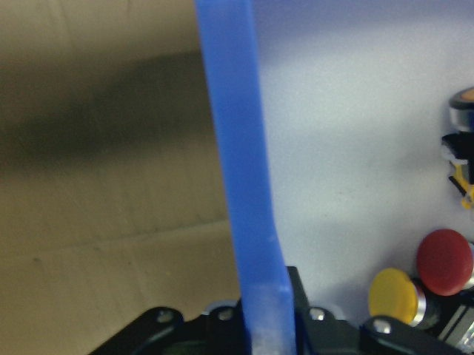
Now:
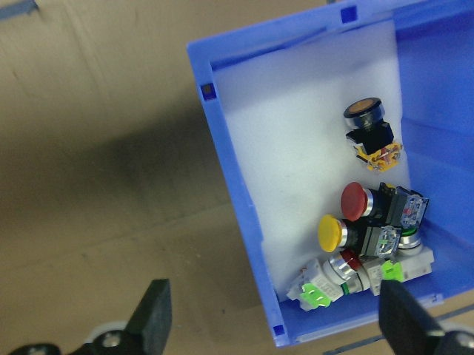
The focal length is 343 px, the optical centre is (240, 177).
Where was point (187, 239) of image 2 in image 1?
[159, 256]
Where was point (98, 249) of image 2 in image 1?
[53, 255]
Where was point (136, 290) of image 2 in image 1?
[94, 303]
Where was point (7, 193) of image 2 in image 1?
out of view
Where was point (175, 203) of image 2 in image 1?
[150, 216]
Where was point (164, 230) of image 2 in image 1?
[133, 243]
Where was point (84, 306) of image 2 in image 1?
[33, 313]
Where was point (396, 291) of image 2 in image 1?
on the gripper
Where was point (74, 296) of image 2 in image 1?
[22, 301]
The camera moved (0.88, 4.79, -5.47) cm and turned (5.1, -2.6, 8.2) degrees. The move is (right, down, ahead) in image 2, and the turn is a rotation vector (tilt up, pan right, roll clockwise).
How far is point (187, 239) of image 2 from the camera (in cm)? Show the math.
In image 1: (159, 256)
Lens distortion: small
With the camera's turn undone = (159, 256) rotated by (-5.1, 2.6, -8.2) degrees = (188, 298)
Shift in y = 298 - 239 = 59 px
Pixels from centre = 298 - 177 = 121 px
Depth = (focal length × move down - pixels from centre × move ahead) / shift = (343 × 4.79 - 121 × (-5.47)) / 59 = (1642.97 - (-661.87)) / 59 = 2304.84 / 59 = 39.1 cm
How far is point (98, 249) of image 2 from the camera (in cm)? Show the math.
In image 1: (53, 255)
Lens distortion: small
With the camera's turn undone = (53, 255) rotated by (-5.1, 2.6, -8.2) degrees = (83, 311)
Shift in y = 311 - 249 = 62 px
Pixels from centre = 311 - 177 = 134 px
Depth = (focal length × move down - pixels from centre × move ahead) / shift = (343 × 4.79 - 134 × (-5.47)) / 62 = (1642.97 - (-732.98)) / 62 = 2375.95 / 62 = 38.3 cm
